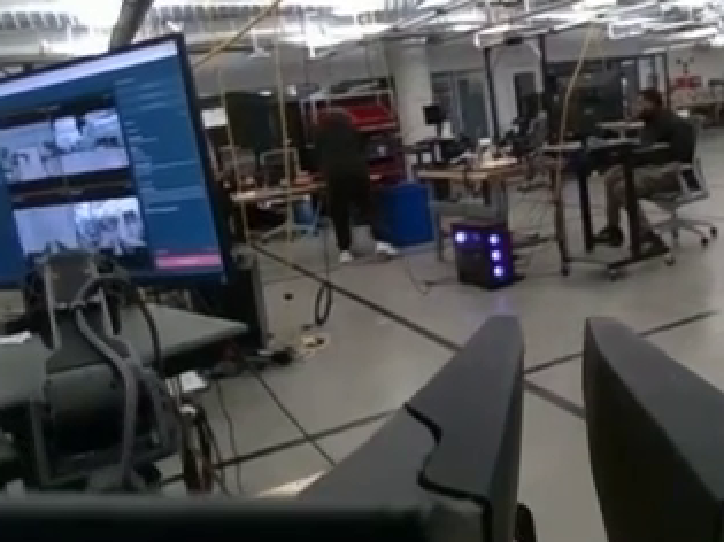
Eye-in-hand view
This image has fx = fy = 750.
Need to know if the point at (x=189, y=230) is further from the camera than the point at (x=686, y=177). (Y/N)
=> N
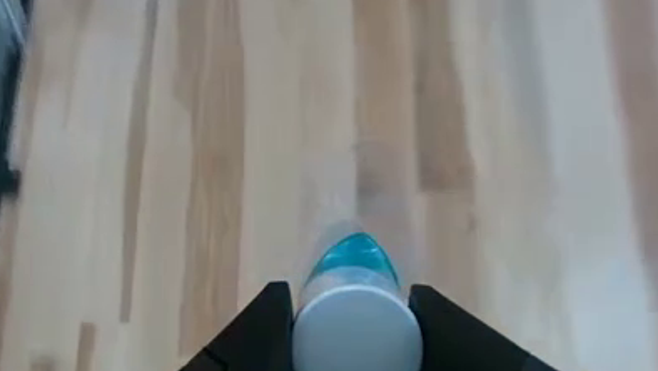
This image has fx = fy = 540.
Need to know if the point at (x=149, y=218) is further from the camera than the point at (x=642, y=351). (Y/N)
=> Y
